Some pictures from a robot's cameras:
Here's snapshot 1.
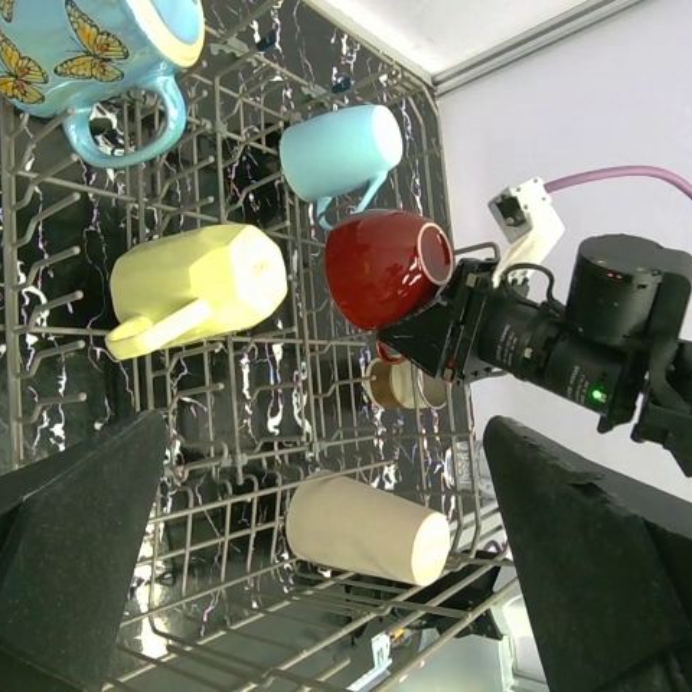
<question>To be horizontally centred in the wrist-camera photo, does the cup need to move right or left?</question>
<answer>right</answer>
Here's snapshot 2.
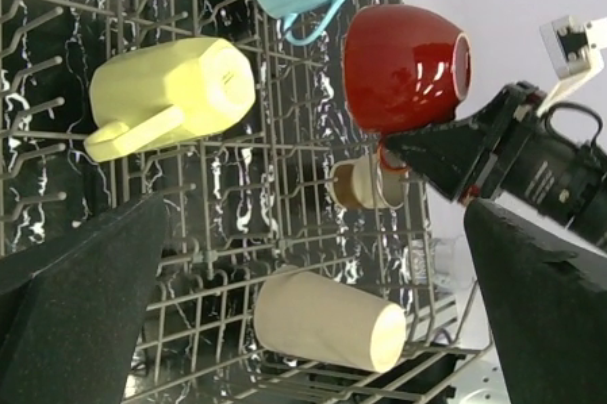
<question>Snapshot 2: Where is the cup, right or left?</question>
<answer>left</answer>
